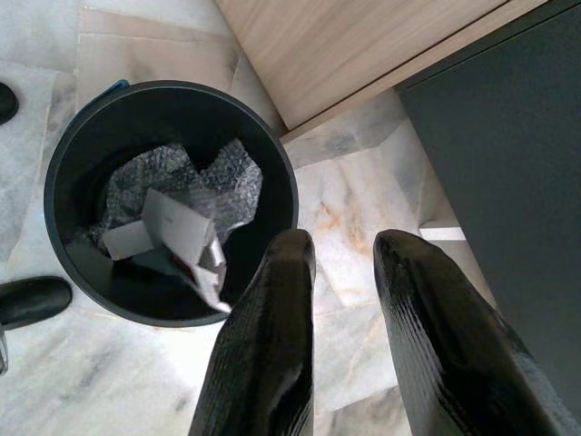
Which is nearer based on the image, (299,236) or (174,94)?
(299,236)

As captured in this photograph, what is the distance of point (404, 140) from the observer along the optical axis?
3.117 ft

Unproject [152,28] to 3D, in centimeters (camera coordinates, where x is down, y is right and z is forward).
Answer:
(-35.3, -26.1, 69.9)

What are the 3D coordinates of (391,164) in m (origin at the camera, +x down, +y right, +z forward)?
(-0.126, 0.256, 0.930)

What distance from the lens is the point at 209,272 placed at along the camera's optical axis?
0.437m

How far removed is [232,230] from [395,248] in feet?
1.623

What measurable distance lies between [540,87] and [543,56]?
0.126ft

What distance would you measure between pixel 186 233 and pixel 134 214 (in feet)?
0.680

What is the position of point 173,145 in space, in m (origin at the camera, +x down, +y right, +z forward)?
(-0.116, -0.194, 0.619)

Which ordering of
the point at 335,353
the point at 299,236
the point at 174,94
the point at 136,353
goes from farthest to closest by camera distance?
the point at 335,353 → the point at 136,353 → the point at 174,94 → the point at 299,236

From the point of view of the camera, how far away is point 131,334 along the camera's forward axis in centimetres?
65.3

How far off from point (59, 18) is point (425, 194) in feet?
2.863

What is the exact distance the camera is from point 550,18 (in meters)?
0.423

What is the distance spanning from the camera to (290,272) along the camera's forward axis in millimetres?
70

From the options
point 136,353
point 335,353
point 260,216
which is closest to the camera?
point 260,216

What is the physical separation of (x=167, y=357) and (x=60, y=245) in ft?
1.193

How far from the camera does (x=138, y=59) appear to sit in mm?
684

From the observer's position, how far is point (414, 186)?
3.148 feet

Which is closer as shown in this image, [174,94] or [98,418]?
[174,94]

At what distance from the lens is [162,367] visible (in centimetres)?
67.4

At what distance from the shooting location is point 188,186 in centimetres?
63.9

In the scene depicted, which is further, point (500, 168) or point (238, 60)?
point (238, 60)

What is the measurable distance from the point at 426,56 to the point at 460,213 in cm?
39.0
